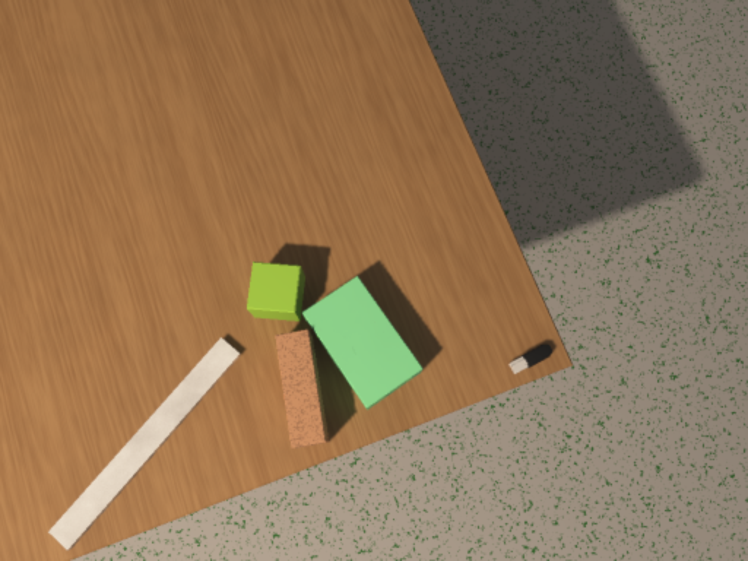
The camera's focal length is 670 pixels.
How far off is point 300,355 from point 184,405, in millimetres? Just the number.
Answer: 131
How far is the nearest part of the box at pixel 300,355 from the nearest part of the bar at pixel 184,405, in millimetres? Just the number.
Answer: 42
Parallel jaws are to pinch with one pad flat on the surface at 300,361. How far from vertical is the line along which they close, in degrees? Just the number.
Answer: 0
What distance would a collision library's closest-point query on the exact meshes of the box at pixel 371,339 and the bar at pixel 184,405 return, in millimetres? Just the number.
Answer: 74
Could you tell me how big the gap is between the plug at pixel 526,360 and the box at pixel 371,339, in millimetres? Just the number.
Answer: 89
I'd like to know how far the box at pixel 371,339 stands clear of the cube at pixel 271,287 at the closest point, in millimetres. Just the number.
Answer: 6
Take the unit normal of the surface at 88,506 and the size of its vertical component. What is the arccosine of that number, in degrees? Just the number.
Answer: 0
